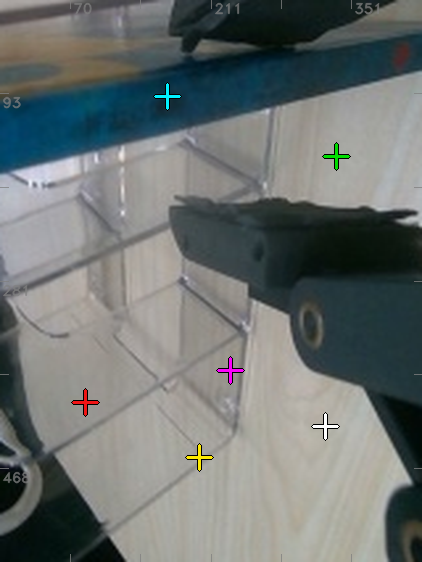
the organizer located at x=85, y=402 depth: 26.4 cm.
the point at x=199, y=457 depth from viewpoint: 30.8 cm.
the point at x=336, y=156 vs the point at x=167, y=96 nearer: The point at x=167, y=96.
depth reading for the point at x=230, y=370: 29.9 cm.
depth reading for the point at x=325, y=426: 26.7 cm.
